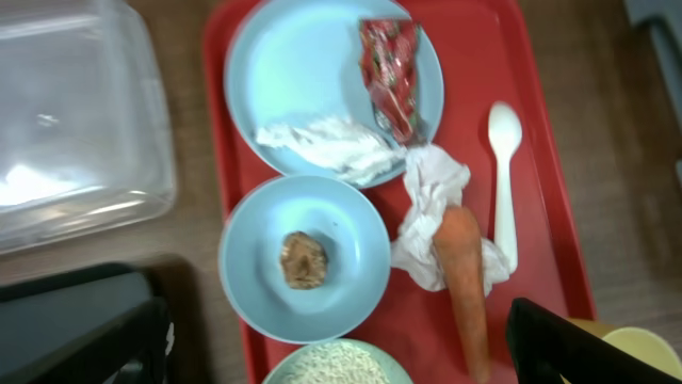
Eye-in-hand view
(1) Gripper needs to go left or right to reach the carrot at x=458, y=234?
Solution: The carrot? right.
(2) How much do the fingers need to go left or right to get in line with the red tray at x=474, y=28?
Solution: My estimate is 5.1 in right.
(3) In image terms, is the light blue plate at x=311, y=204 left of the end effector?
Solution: Yes.
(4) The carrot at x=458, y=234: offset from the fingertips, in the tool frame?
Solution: Go 3.6 in right, 3.0 in down and 6.2 in forward.
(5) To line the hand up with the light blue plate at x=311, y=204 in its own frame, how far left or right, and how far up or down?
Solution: Shift 1.0 in left and 2.5 in down.
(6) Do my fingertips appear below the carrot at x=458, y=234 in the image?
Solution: Yes.
